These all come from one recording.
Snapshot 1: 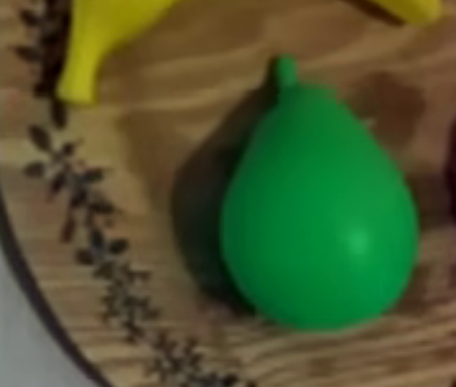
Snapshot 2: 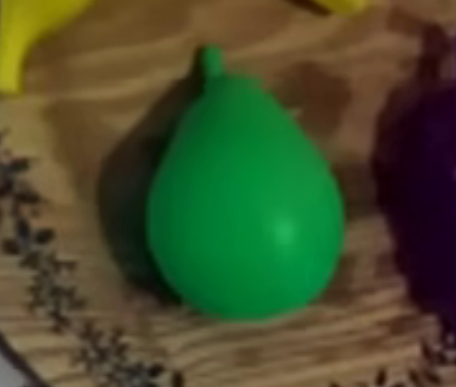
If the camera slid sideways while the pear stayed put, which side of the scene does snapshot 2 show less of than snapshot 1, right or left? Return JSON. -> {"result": "left"}
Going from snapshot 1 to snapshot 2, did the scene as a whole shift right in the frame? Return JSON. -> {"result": "no"}
